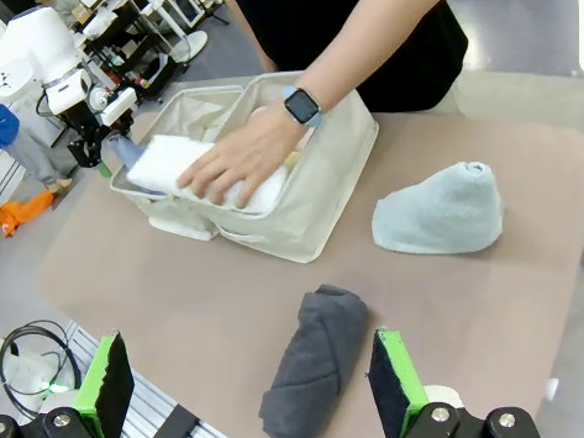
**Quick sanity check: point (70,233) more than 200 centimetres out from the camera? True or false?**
false

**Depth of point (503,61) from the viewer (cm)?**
186.2 centimetres

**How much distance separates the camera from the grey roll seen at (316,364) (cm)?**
52.6 centimetres

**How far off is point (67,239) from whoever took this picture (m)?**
1.098 metres

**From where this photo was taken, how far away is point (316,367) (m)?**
0.524 metres

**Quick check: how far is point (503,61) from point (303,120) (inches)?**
68.4 inches

